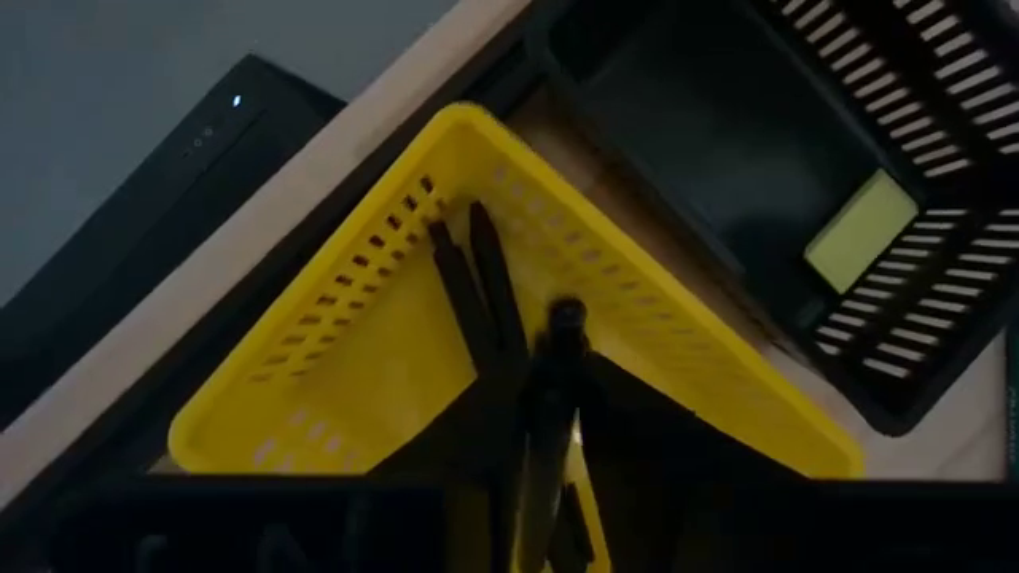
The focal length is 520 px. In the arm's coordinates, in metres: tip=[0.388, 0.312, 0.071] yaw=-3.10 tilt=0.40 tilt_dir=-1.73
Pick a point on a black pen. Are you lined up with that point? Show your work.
Black pen: pixel (554, 382)
Spot straight below the gripper: (560, 381)
Error right in the picture ≈ -0.003 m
Error up in the picture ≈ 0.001 m
Picture right, in the arm's axes = (cos(yaw), sin(yaw)) = (cos(-3.10), sin(-3.10)) = (-0.999, -0.042)
Picture up, in the arm's axes = (-sin(yaw), cos(yaw)) = (0.042, -0.999)
Move = error right × picture right + error up × picture up = -0.003 × (-0.999, -0.042) + 0.001 × (0.042, -0.999) = (0.003, -0.001) m
Target = tip + move = (0.388, 0.312) + (0.003, -0.001) = (0.391, 0.311) m
Length of the move = √(0.003² + (-0.001)²) = 0.003 m
Lined up (within 0.02 m)? 0.003 < 0.02, so yes
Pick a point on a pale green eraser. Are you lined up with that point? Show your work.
Pale green eraser: pixel (862, 231)
Spot straight below the gripper: (560, 381)
Error right in the picture ≈ 0.125 m
Error up in the picture ≈ 0.045 m
Picture right, in the arm's axes = (cos(yaw), sin(yaw)) = (cos(-3.10), sin(-3.10)) = (-0.999, -0.042)
Picture up, in the arm's axes = (-sin(yaw), cos(yaw)) = (0.042, -0.999)
Move = error right × picture right + error up × picture up = 0.125 × (-0.999, -0.042) + 0.045 × (0.042, -0.999) = (-0.123, -0.050) m
Target = tip + move = (0.388, 0.312) + (-0.123, -0.050) = (0.265, 0.262) m
Length of the move = √((-0.123)² + (-0.050)²) = 0.133 m
Lined up (within 0.02 m)? 0.133 ≥ 0.02, so no
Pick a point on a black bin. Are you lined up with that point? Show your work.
Black bin: pixel (749, 110)
Spot straight below the gripper: (560, 381)
Error right in the picture ≈ 0.083 m
Error up in the picture ≈ 0.090 m
Picture right, in the arm's axes = (cos(yaw), sin(yaw)) = (cos(-3.10), sin(-3.10)) = (-0.999, -0.042)
Picture up, in the arm's axes = (-sin(yaw), cos(yaw)) = (0.042, -0.999)
Move = error right × picture right + error up × picture up = 0.083 × (-0.999, -0.042) + 0.090 × (0.042, -0.999) = (-0.079, -0.093) m
Target = tip + move = (0.388, 0.312) + (-0.079, -0.093) = (0.309, 0.219) m
Length of the move = √((-0.079)² + (-0.093)²) = 0.122 m
Lined up (within 0.02 m)? 0.122 ≥ 0.02, so no
